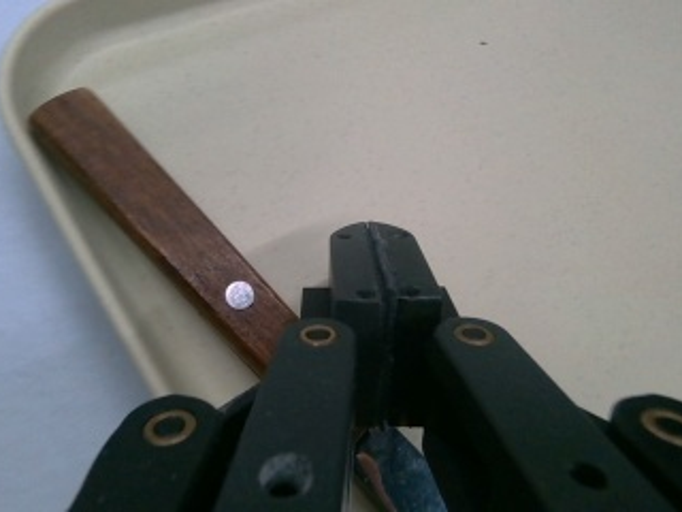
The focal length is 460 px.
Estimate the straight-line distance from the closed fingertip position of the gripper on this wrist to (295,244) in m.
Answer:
0.02

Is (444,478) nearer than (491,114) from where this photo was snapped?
Yes

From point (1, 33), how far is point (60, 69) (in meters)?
0.03

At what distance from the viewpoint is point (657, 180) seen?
160mm

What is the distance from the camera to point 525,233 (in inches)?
5.35

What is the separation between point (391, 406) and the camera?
84mm

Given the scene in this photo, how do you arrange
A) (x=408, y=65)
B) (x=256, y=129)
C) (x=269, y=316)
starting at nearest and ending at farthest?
(x=269, y=316), (x=256, y=129), (x=408, y=65)

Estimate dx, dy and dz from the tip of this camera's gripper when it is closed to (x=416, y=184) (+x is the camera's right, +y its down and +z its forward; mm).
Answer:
(17, -22, 21)

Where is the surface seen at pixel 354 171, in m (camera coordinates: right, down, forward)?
(0.004, -0.023, 0.129)

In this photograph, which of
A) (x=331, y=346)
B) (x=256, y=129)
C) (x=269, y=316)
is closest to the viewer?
(x=331, y=346)

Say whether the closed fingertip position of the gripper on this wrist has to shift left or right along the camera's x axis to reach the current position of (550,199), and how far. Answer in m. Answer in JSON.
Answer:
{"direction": "right", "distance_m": 0.059}

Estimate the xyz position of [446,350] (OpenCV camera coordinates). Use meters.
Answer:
(0.016, 0.014, 0.070)

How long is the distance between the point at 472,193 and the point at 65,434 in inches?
4.61

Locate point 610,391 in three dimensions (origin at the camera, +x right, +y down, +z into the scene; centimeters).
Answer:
(7.0, 3.5, 12.3)

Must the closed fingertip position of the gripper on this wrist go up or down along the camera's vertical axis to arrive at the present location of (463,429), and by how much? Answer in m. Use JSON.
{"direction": "down", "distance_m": 0.022}

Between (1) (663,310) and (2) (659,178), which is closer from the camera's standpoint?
(1) (663,310)

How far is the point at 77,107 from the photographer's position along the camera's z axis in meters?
0.10

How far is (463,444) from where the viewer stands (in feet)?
0.21

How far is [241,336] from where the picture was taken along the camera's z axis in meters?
0.10

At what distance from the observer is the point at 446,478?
0.237ft

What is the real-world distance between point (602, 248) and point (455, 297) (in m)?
0.05

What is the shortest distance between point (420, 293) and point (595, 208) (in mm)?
97

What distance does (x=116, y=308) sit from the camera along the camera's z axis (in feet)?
0.29

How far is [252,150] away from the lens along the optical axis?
12.3 centimetres

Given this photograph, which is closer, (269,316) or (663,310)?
(269,316)

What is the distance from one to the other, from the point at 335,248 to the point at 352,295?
17mm
